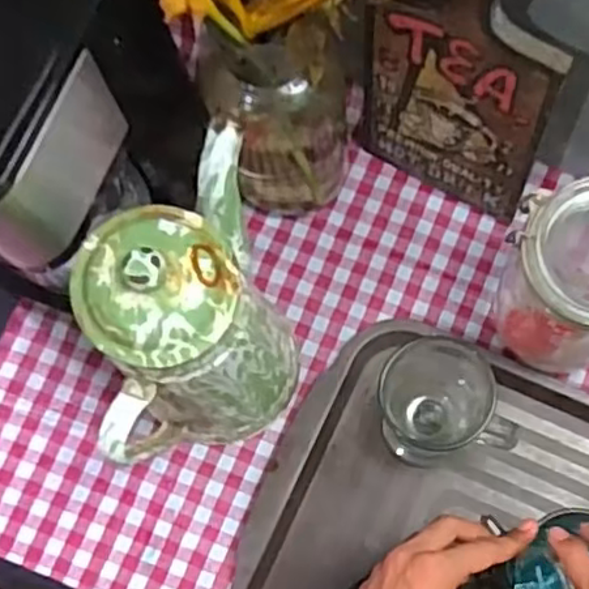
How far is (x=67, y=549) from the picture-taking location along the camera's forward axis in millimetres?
609

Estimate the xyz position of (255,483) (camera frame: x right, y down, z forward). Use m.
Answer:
(-0.030, 0.154, 0.614)

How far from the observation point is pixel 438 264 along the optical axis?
2.140 feet

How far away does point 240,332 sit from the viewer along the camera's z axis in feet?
1.62

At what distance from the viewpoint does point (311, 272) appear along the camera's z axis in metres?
0.66

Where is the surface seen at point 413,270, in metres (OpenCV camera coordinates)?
(0.103, -0.018, 0.652)

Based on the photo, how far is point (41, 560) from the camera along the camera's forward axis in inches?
23.93

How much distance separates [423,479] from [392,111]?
0.29 meters

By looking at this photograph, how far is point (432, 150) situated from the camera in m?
0.63

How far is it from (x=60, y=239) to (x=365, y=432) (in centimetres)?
26.3

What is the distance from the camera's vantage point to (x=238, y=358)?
505 mm

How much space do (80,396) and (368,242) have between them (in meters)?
0.27

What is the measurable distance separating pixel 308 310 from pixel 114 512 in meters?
0.23

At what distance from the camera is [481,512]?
582mm

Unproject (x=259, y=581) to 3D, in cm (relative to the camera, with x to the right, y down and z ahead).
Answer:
(-2.7, 22.4, 57.7)

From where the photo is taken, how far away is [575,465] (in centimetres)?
58.3
